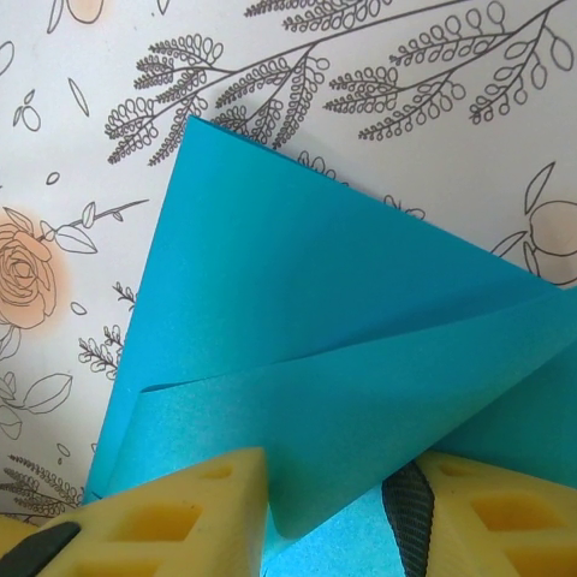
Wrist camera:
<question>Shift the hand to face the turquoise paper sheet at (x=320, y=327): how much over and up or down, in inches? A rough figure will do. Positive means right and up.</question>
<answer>[0, 1]</answer>
